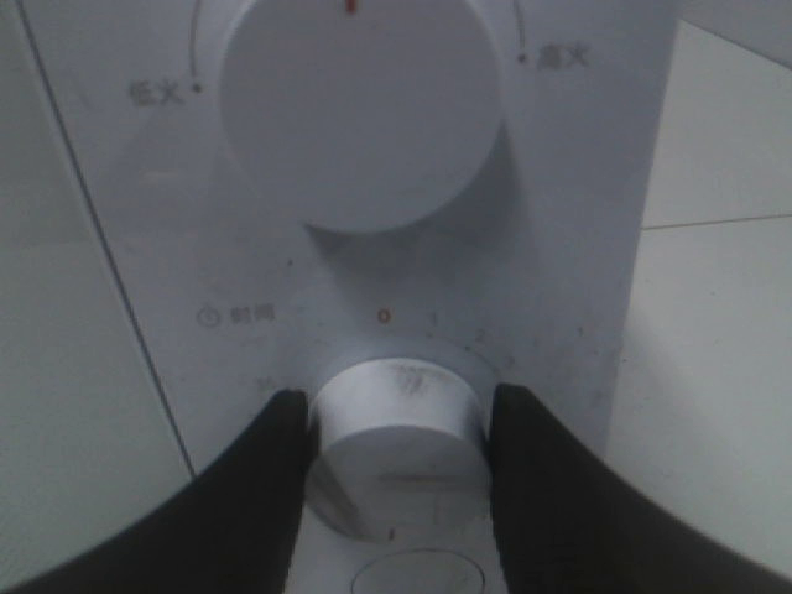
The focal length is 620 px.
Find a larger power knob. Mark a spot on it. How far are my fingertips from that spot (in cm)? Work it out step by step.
Where the fingertips would meet: at (396, 433), depth ≈ 12.0 cm
Larger power knob: at (359, 107), depth ≈ 7.8 cm
Forward = object depth - fingertip depth = 7.8 - 12.0 = -4.2 cm
Right of the fingertips ≈ -0.5 cm
Down from the fingertips ≈ -5.2 cm
Total distance = √(forward² + right² + down²) = √((-4.2)² + (-0.5)² + (-5.2)²) = 6.7 cm
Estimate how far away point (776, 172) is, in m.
0.46
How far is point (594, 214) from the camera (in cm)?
10.7
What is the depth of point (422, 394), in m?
0.11
